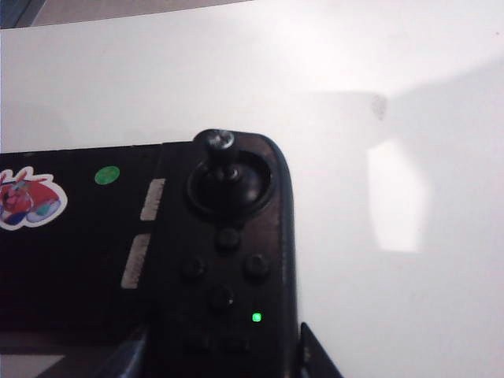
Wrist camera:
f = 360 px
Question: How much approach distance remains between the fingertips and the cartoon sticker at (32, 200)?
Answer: 5.4cm

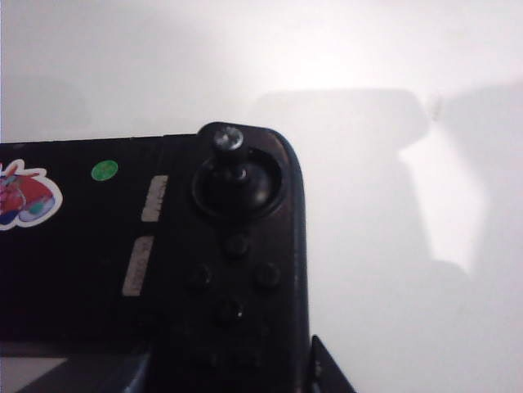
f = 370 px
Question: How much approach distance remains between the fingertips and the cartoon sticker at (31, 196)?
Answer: 5.2cm

